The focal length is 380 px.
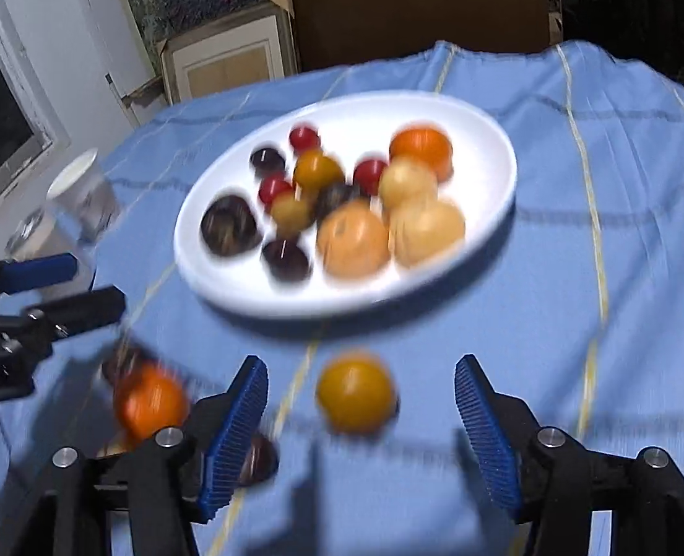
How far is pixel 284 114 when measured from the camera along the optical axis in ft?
1.489

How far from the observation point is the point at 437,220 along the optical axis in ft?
0.644

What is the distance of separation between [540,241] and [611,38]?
1.019 m

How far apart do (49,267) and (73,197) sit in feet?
0.611

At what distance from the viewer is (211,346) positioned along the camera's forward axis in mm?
233

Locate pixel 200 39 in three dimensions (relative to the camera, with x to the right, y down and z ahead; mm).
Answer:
(-565, -914, 1197)

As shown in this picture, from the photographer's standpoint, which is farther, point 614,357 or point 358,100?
point 358,100

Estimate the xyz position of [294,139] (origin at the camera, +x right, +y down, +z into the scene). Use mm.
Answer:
(-44, -125, 328)

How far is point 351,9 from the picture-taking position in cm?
101.0

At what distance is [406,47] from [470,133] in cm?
100.1

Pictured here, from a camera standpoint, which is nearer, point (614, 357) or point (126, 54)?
point (614, 357)

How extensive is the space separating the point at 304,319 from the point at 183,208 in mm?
146

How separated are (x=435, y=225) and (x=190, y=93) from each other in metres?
1.515

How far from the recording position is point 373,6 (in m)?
0.981

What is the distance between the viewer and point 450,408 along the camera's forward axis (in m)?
0.171

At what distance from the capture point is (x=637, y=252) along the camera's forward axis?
0.185 metres

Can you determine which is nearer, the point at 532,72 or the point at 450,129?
the point at 450,129

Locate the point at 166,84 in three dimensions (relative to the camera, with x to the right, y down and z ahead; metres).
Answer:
(-0.758, -0.812, 1.349)

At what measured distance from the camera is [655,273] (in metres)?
0.155

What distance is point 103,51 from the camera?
109.2cm

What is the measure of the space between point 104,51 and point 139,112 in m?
0.327

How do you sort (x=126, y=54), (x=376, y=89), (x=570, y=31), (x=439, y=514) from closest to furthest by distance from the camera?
(x=439, y=514)
(x=376, y=89)
(x=570, y=31)
(x=126, y=54)

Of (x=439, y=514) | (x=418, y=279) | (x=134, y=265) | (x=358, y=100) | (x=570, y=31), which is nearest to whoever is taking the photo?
(x=439, y=514)
